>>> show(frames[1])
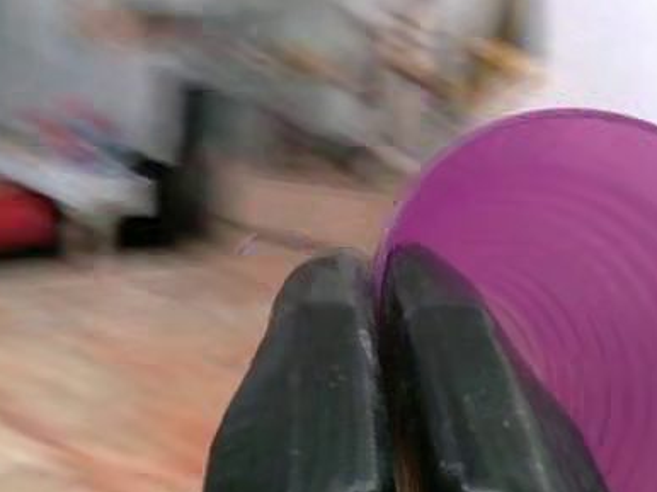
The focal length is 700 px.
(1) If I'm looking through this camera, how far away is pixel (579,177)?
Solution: 4.7 inches
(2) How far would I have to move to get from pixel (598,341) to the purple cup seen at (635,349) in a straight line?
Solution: 0.3 inches
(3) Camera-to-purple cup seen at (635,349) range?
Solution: 5.1 inches
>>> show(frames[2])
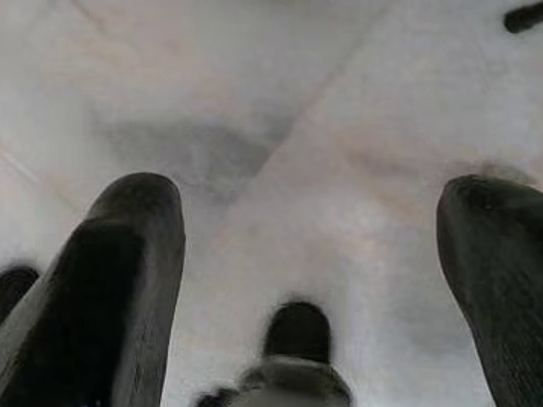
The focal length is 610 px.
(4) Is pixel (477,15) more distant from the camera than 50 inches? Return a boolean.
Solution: false
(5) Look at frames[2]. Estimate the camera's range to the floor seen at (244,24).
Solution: 26.1 inches
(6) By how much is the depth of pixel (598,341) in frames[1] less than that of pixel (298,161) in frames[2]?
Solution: 20.4 inches
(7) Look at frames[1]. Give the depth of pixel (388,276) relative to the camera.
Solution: 3.4 inches
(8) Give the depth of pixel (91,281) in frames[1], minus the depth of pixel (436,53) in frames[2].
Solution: 15.7 inches
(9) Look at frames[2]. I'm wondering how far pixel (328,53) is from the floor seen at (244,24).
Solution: 3.9 inches
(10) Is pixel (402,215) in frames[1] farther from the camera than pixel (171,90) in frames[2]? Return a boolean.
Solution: false
